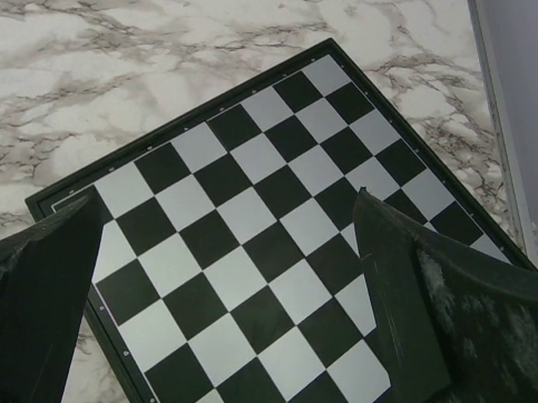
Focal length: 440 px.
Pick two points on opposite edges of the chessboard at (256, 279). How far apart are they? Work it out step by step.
Actual size ≈ 31.7 cm
Endpoints: (108, 358), (452, 176)
Size in pixels = sqrt((452 - 108)^2 + (358 - 176)^2) = 389 px
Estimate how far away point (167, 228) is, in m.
0.340
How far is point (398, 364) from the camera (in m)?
0.106
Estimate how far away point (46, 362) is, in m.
0.104
